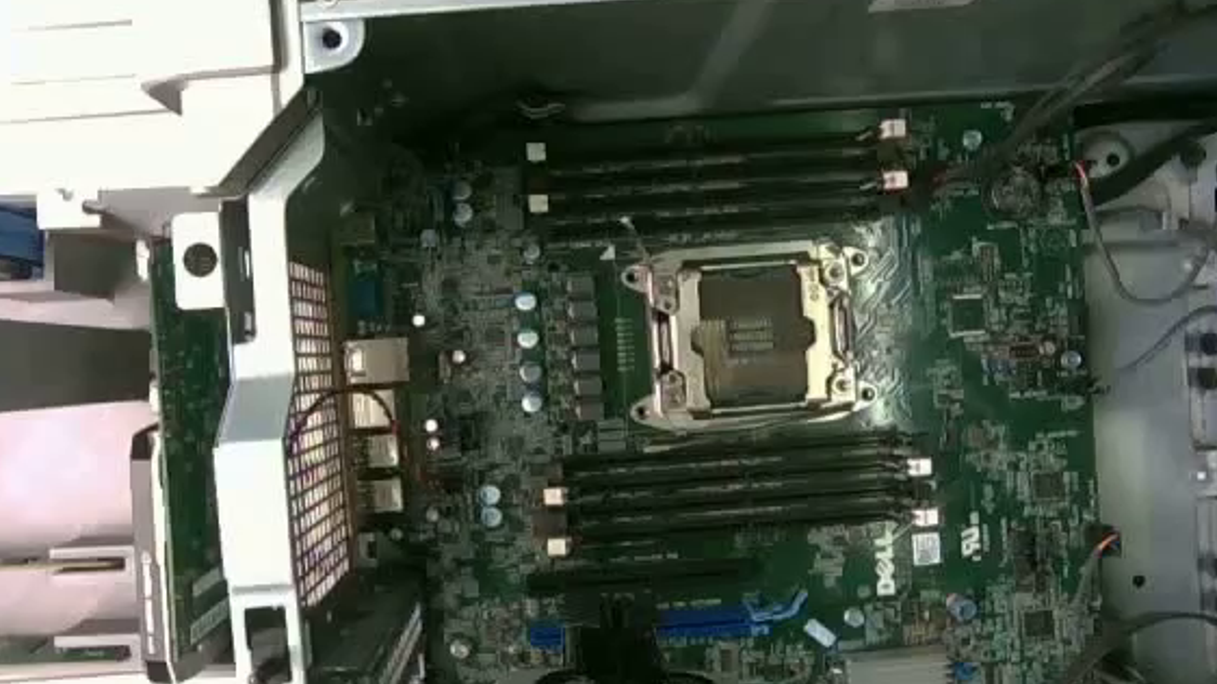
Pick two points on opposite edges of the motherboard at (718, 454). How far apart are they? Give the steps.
Actual size ~ 23.2 cm
Endpoints: (702, 121), (729, 676)
Apparent size = sqrt((729 - 702)**2 + (676 - 121)**2) = 556 px
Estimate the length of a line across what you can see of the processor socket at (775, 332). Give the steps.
Actual size ~ 8.4 cm
Endpoints: (651, 342), (854, 326)
Apparent size = sqrt((854 - 651)**2 + (342 - 326)**2) = 204 px
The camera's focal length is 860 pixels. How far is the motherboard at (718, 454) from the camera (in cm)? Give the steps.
Distance from the camera = focal length * actual size / apparent size = 860 * 23.2 / 556 = 35.9 cm
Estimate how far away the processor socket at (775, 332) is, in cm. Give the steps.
Distance from the camera = focal length * actual size / apparent size = 860 * 8.4 / 204 = 35.4 cm
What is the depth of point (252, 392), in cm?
21.3
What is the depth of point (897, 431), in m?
0.353
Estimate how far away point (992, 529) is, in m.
0.355
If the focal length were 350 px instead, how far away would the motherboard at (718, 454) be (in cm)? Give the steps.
Distance from the camera = focal length * actual size / apparent size = 350 * 23.2 / 556 = 14.6 cm
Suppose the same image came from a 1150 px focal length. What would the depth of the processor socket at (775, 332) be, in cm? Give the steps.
Distance from the camera = focal length * actual size / apparent size = 1150 * 8.4 / 204 = 47.4 cm
